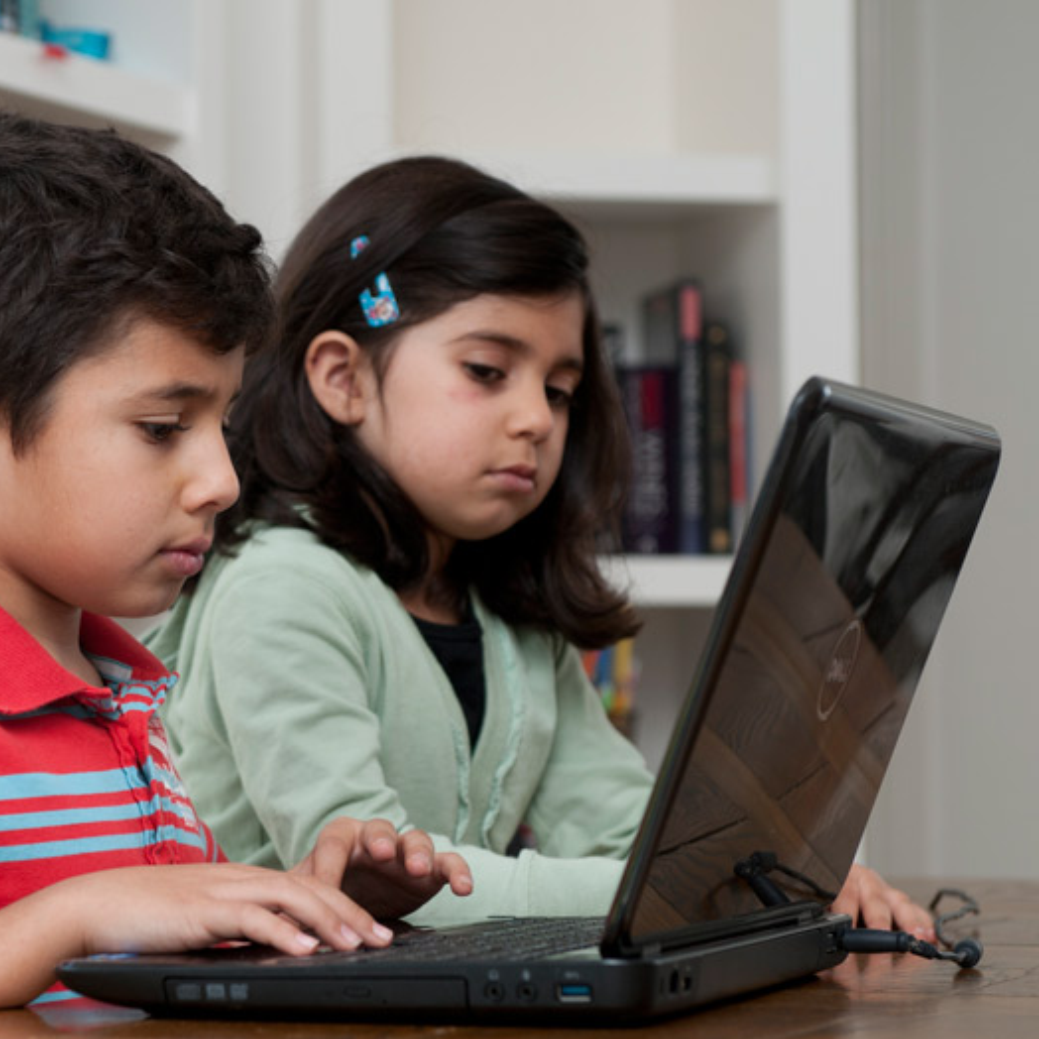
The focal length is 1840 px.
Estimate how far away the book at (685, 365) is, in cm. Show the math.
Endpoints: (671, 282), (677, 552)
Actual size ≈ 33.9 cm
Apparent size = √((677 − 671)² + (552 − 282)²) = 270 px
Depth = focal length × actual size ÷ apparent size = 1840 × 33.9 ÷ 270 = 231.0 cm
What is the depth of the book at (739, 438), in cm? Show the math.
Endpoints: (739, 359), (738, 540)
Actual size ≈ 22.6 cm
Apparent size = √((739 − 738)² + (540 − 359)²) = 181 px
Depth = focal length × actual size ÷ apparent size = 1840 × 22.6 ÷ 181 = 229.7 cm
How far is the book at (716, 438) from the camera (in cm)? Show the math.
Endpoints: (716, 321), (718, 554)
Actual size ≈ 29.0 cm
Apparent size = √((718 − 716)² + (554 − 321)²) = 233 px
Depth = focal length × actual size ÷ apparent size = 1840 × 29.0 ÷ 233 = 229.0 cm
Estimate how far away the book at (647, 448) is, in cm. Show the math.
Endpoints: (647, 365), (647, 554)
Actual size ≈ 23.7 cm
Apparent size = 554 − 365 = 189 px
Depth = focal length × actual size ÷ apparent size = 1840 × 23.7 ÷ 189 = 230.7 cm
